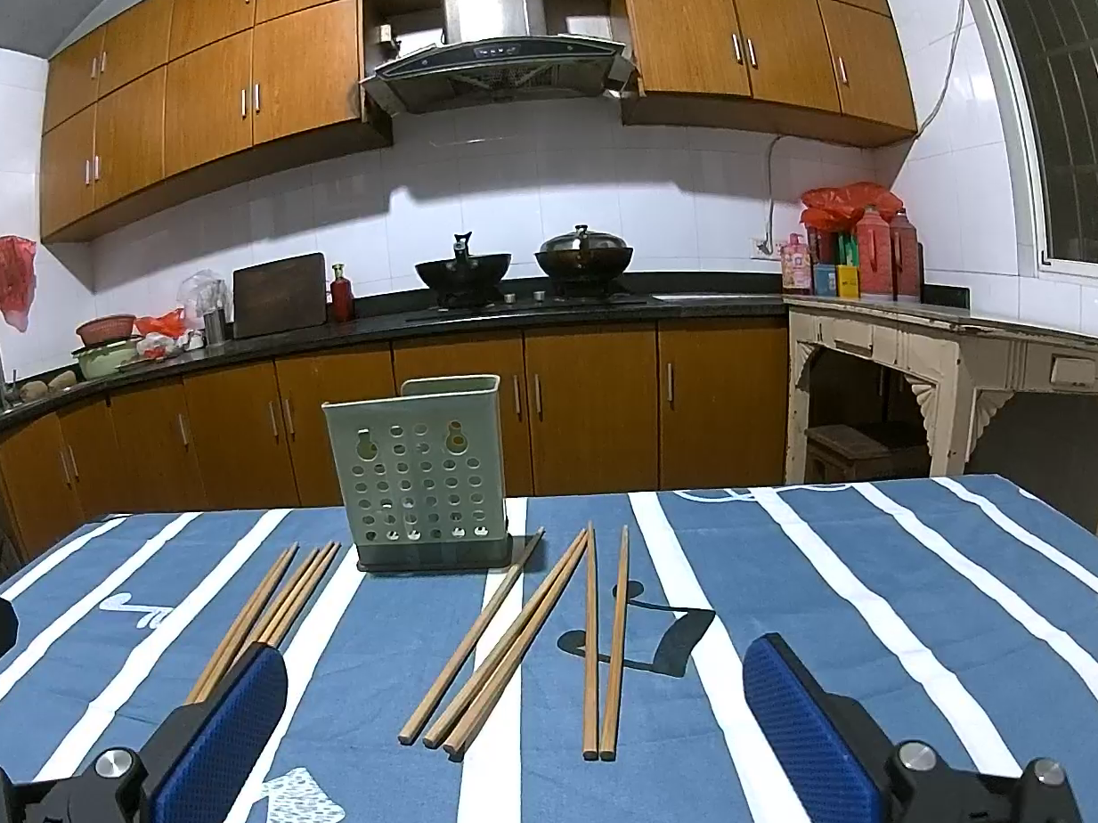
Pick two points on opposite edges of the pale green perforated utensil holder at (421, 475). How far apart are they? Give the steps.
True span ≈ 13.1 cm
Edge pixels: (342, 496), (503, 465)
Span in pixels = √((503 − 342)² + (496 − 465)²) = 164 px
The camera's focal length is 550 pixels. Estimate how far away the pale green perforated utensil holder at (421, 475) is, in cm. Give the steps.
Distance from the camera = focal length × true span ÷ span in pixels = 550 × 13.1 ÷ 164 = 43.9 cm
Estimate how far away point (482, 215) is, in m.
1.900
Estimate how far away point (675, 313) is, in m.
1.455
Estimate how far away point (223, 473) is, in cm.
168.3
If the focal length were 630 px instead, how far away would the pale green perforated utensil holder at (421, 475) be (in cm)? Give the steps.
Distance from the camera = focal length × true span ÷ span in pixels = 630 × 13.1 ÷ 164 = 50.3 cm
